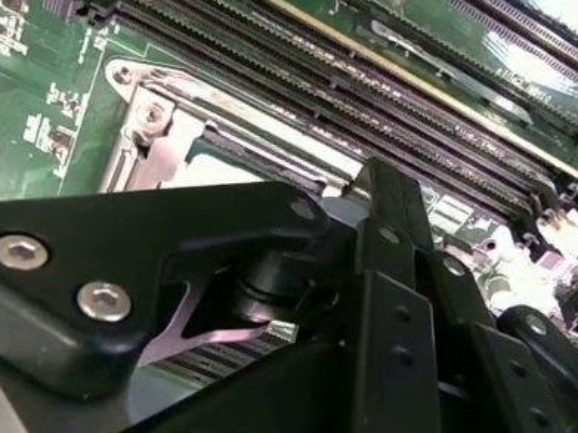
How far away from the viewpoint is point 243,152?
0.18 m

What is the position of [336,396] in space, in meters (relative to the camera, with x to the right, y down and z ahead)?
(0.006, 0.024, 0.078)

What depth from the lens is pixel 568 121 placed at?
16.1 cm

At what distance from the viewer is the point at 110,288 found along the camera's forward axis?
3.10 inches

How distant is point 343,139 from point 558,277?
3.59 inches

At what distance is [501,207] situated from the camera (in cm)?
17.6

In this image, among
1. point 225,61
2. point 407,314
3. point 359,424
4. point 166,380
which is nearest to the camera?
point 359,424

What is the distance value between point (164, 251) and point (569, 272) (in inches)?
6.08

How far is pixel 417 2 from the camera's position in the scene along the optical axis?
151 mm

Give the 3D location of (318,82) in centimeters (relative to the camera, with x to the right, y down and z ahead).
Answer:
(0.8, -3.7, 16.2)

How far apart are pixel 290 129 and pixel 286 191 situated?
0.195 feet

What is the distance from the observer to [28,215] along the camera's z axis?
3.32 inches

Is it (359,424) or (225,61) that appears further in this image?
(225,61)

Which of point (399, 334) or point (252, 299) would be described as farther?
point (252, 299)

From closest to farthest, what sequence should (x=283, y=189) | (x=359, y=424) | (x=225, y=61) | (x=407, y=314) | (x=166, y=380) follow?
(x=359, y=424) → (x=407, y=314) → (x=283, y=189) → (x=225, y=61) → (x=166, y=380)

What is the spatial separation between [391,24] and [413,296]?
8.0cm

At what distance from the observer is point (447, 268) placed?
123mm

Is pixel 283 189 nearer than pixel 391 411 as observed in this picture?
No

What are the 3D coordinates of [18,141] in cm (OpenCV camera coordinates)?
(-8.4, -2.3, 19.1)

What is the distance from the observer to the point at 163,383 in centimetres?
24.8

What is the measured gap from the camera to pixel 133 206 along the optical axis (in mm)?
96

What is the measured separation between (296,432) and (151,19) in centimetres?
12.1

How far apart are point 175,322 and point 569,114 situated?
0.415ft
